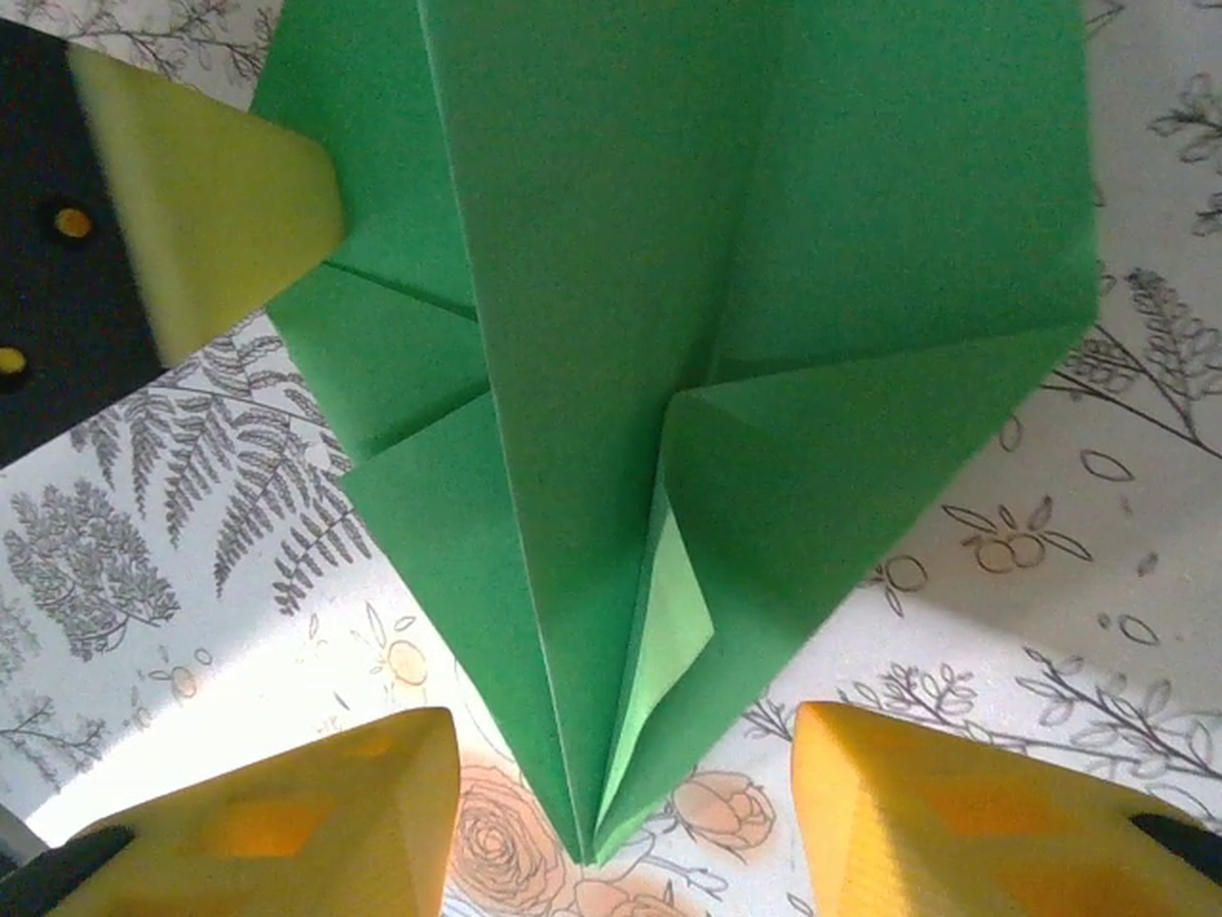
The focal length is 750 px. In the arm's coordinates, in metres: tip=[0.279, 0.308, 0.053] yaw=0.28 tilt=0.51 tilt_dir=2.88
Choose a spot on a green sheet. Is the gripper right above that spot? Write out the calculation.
Green sheet: at (766, 247)
Spot straight below the gripper: (676, 680)
Offset right in the picture ≈ 0.008 m
Offset up in the picture ≈ 0.062 m
Picture right, in the arm's axes = (cos(yaw), sin(yaw)) = (cos(0.28), sin(0.28)) = (0.961, 0.276)
Picture up, in the arm's axes = (-sin(yaw), cos(yaw)) = (-0.276, 0.961)
Move = offset right × picture right + offset up × picture up = 0.008 × (0.961, 0.276) + 0.062 × (-0.276, 0.961) = (-0.009, 0.062) m
New position = tip + move = (0.279, 0.308) + (-0.009, 0.062) = (0.270, 0.370) m
Length of the move = √((-0.009)² + 0.062²) = 0.063 m
Lined up (within 0.02 m)? 0.063 ≥ 0.02, so no
